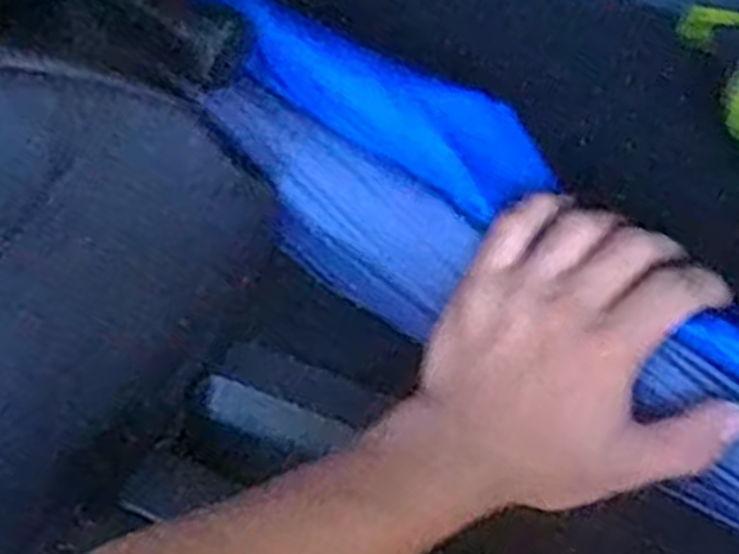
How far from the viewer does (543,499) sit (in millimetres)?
421

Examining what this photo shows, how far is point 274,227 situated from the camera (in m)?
0.484

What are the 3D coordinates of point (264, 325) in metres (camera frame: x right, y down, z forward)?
(-0.046, 0.022, 0.507)

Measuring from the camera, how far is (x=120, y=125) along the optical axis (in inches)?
16.57

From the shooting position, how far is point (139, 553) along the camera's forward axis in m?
0.358

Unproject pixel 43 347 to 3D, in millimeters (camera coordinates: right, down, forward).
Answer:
(-125, 28, 448)

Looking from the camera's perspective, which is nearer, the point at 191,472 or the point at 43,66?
the point at 43,66

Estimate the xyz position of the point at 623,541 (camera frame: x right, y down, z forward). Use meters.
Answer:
(0.111, 0.116, 0.447)

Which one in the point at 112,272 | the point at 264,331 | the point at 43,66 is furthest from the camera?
the point at 264,331

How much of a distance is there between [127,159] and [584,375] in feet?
0.646

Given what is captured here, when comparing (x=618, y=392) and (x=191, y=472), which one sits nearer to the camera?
(x=618, y=392)

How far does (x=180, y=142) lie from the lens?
44.2 centimetres

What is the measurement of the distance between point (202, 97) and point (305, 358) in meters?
0.131

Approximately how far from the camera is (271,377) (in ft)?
1.697

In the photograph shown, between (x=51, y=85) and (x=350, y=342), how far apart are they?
0.191m

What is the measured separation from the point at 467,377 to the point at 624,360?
6.4 cm

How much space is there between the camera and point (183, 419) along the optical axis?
0.503 m

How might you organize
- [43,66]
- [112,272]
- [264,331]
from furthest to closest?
1. [264,331]
2. [112,272]
3. [43,66]

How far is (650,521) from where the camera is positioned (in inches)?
17.58

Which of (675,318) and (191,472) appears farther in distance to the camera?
(191,472)

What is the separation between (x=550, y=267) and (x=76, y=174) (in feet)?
0.606

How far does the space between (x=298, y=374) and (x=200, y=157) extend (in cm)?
12.4

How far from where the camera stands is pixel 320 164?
1.641 feet
